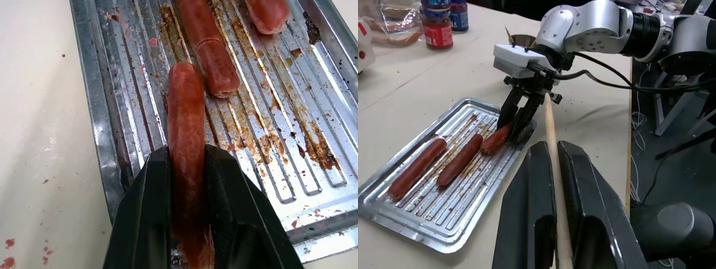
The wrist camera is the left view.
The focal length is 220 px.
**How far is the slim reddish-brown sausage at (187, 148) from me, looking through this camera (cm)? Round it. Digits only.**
9

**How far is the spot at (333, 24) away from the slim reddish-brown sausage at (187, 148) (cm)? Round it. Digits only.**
13

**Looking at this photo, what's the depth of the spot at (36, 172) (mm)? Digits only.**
118

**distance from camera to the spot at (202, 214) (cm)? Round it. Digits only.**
8

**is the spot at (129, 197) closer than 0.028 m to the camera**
no

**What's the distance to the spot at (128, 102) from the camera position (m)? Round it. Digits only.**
0.13

